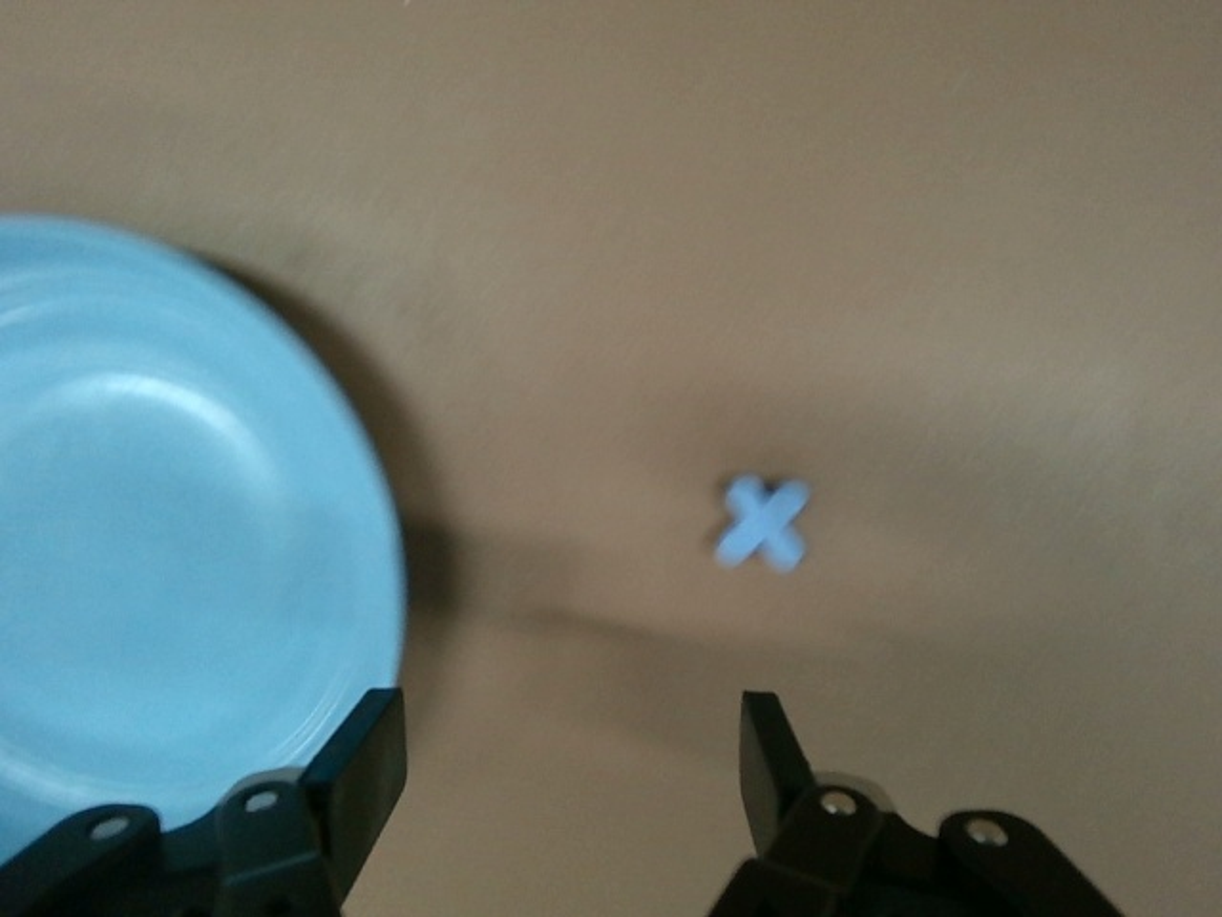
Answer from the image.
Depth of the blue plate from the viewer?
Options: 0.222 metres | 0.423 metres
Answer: 0.222 metres
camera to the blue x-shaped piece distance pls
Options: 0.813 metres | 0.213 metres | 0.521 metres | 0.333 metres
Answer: 0.213 metres
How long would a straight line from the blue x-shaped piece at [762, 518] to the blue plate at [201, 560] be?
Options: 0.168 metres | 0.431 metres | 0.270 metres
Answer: 0.168 metres
